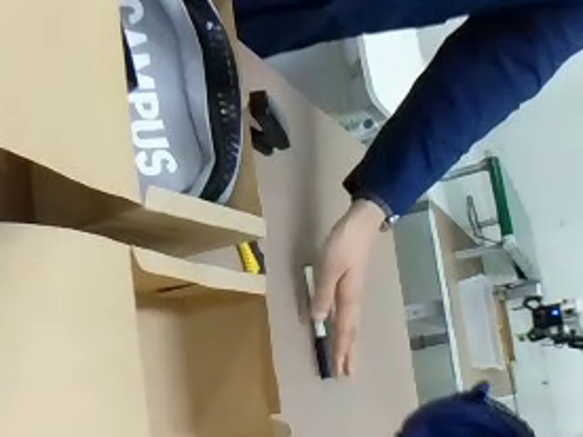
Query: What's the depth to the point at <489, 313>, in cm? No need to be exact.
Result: roughly 251 centimeters
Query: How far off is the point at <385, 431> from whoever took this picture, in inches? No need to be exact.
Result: roughly 41 inches
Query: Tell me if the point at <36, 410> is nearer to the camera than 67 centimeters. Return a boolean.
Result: true
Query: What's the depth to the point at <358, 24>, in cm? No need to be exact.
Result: roughly 91 centimeters
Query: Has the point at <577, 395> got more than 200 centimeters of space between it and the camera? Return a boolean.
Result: true
